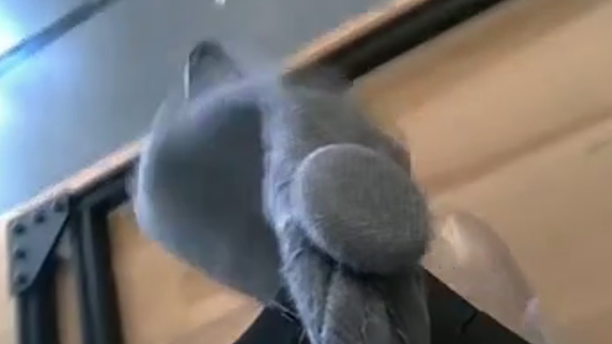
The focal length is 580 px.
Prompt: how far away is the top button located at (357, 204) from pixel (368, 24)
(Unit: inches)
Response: 13.0

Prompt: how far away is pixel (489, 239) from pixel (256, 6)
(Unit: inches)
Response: 57.9

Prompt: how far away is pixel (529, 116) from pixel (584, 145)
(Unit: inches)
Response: 1.4

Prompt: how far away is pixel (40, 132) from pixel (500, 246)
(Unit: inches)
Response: 74.4

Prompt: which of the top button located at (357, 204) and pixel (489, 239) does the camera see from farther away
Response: pixel (489, 239)

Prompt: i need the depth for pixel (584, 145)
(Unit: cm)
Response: 31.2

